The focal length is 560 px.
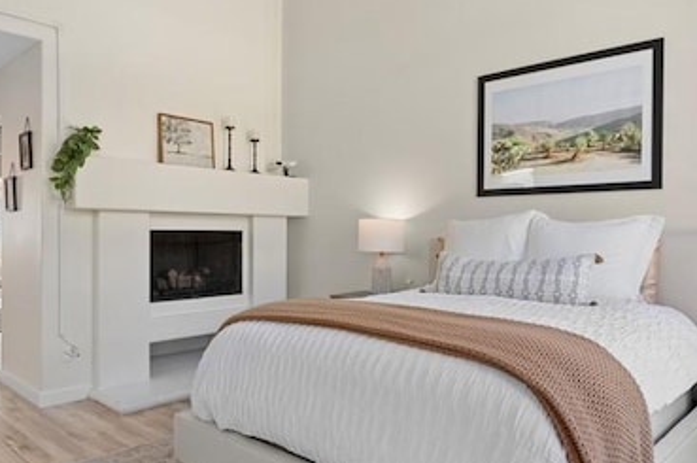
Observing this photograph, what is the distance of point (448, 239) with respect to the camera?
12.1 feet

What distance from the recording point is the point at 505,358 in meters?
1.62

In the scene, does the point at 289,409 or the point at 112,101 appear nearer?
the point at 289,409

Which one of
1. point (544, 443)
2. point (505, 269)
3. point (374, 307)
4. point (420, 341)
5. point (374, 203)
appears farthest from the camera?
point (374, 203)

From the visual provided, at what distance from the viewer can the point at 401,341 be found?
72.2 inches

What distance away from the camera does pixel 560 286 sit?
288 cm

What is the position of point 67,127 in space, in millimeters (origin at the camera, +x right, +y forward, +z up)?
(-1860, 3541, 684)

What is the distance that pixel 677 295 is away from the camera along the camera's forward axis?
10.3 feet

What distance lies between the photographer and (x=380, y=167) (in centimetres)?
450

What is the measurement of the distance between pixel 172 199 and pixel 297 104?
5.46ft

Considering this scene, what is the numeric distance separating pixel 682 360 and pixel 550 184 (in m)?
1.52

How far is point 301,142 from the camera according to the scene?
16.5 ft

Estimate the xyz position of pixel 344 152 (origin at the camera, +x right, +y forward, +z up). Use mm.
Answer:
(-53, 4730, 658)

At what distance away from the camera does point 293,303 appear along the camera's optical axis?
8.16 feet

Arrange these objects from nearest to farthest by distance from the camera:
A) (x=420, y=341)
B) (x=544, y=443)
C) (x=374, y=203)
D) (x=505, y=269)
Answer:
(x=544, y=443)
(x=420, y=341)
(x=505, y=269)
(x=374, y=203)

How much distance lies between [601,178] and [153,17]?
328 centimetres

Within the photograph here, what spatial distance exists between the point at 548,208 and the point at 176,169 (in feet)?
8.22

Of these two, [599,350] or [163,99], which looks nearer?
[599,350]

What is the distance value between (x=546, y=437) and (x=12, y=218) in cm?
375

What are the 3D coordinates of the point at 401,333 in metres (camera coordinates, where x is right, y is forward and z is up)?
(0.16, 1.86, -0.33)

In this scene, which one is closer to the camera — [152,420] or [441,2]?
[152,420]

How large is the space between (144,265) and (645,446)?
124 inches

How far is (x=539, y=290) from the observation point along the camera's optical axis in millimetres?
2921
